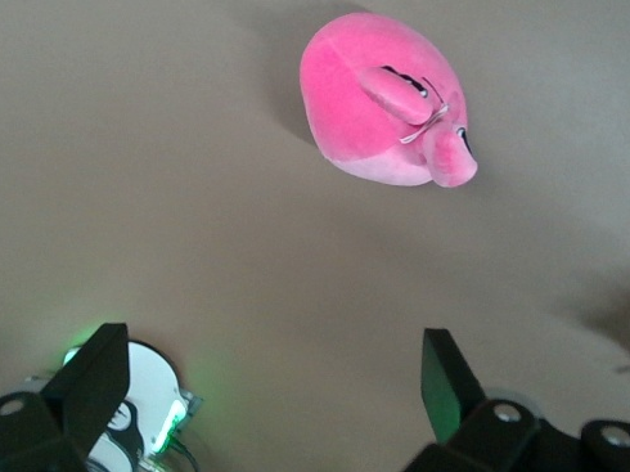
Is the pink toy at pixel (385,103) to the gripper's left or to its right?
right

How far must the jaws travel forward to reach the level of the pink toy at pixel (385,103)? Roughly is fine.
roughly 227 millimetres

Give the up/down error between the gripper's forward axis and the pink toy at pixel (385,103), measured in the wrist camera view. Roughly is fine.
up 94 millimetres

